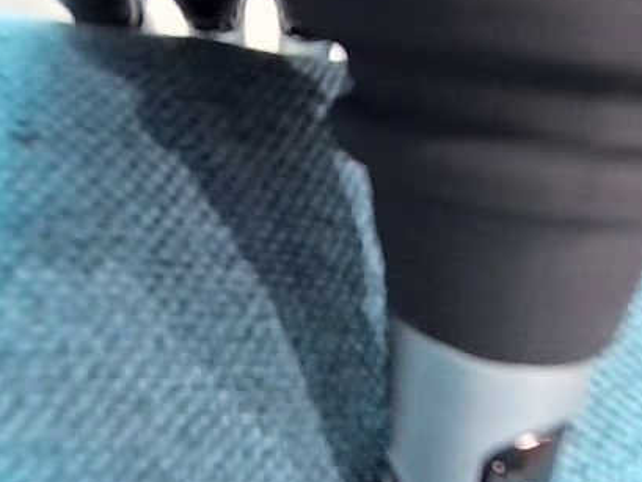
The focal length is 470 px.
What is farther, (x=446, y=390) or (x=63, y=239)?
(x=63, y=239)

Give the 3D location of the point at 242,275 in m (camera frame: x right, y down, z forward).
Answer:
(-0.020, 0.009, 0.118)

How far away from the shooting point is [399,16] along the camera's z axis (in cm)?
6.2

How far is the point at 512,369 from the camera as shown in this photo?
0.255 feet

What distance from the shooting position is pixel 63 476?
9.0 centimetres

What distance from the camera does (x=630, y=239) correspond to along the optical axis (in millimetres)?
69

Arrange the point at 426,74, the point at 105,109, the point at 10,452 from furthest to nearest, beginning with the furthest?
the point at 105,109 > the point at 10,452 > the point at 426,74

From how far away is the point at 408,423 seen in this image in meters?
0.089

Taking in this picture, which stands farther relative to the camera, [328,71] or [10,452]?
[328,71]

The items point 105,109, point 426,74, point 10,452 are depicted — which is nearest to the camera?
point 426,74

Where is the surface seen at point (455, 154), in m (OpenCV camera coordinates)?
(0.018, -0.012, 0.065)

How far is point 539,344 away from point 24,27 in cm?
14.6

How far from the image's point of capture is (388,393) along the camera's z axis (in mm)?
93

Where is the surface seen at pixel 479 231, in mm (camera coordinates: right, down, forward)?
(22, -1, 69)

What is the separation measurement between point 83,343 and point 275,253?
4.9 centimetres

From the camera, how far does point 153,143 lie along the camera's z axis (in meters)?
0.120

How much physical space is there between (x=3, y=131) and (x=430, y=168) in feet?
0.350

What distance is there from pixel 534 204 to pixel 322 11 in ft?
0.137

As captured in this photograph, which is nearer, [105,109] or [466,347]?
[466,347]

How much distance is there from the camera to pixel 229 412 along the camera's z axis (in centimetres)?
10.4

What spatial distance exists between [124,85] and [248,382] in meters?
0.084

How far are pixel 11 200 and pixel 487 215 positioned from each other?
10.4 cm

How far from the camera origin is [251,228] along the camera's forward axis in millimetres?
122
